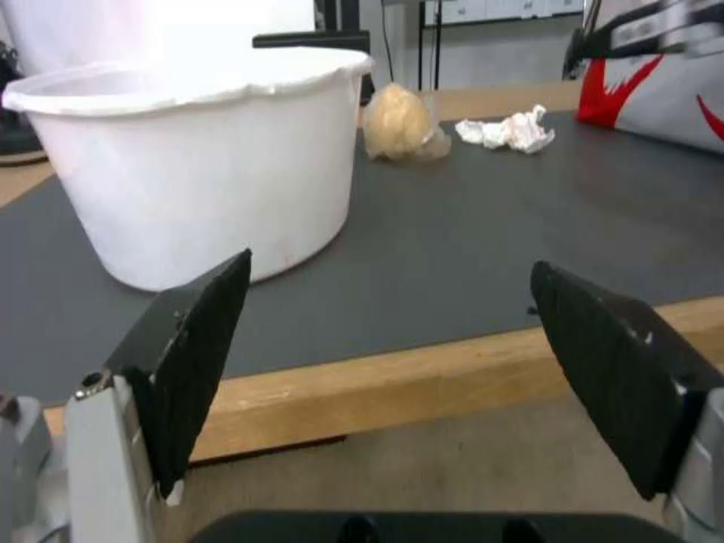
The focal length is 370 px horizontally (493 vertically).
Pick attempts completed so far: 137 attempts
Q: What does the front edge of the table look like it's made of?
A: The front edge of the table looks like it's made of wood.
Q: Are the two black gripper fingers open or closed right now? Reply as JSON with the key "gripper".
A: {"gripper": "open"}
Q: Would you say the spot at pixel (306, 35) sits under 900mm away from the camera? Write 1 for yes and 0 for no.
A: 1
Q: dist the bowl @ (196, 157) to the spot at pixel (702, 366)? Use millimeters.
A: The bowl @ (196, 157) and the spot at pixel (702, 366) are 193mm apart.
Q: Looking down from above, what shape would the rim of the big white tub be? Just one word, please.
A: Round
Q: Judging by depth only, is the spot at pixel (645, 475) nearer to the viewer than the bowl @ (196, 157)? Write 1 for yes and 0 for no.
A: 1
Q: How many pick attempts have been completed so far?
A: So far, 137 pick attempts have been completed.
